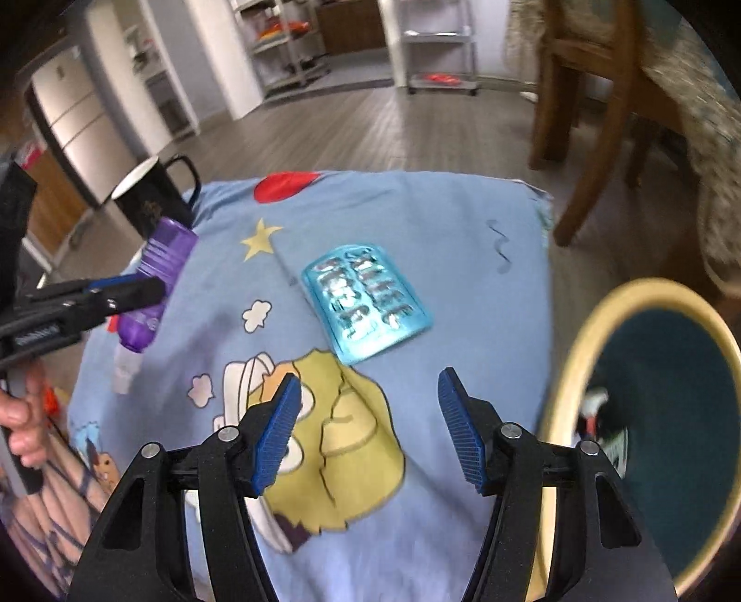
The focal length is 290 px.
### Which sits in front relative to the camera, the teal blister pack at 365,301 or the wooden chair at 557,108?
It looks like the teal blister pack is nearer.

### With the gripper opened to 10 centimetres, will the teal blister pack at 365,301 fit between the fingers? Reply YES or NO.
YES.

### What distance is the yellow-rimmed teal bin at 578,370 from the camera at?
It's 12.2 centimetres away.

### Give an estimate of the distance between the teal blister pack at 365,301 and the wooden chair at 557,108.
Approximately 72.8 centimetres.

